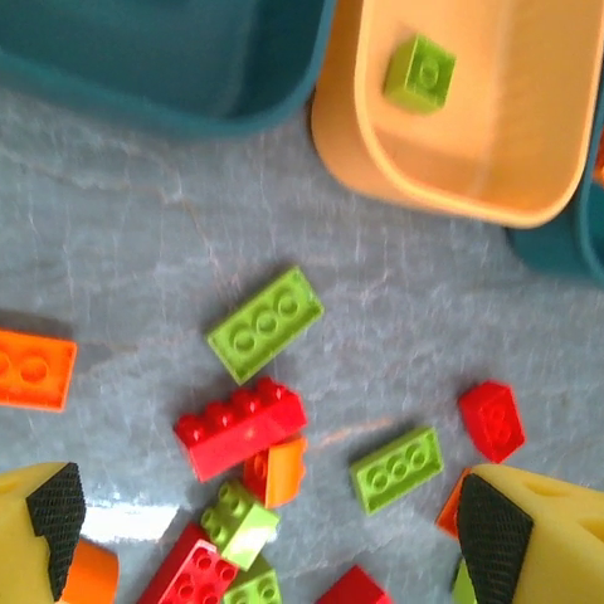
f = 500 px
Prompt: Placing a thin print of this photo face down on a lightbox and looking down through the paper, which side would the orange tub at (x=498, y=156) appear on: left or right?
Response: left

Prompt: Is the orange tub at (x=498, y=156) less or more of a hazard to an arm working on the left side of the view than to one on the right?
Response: less

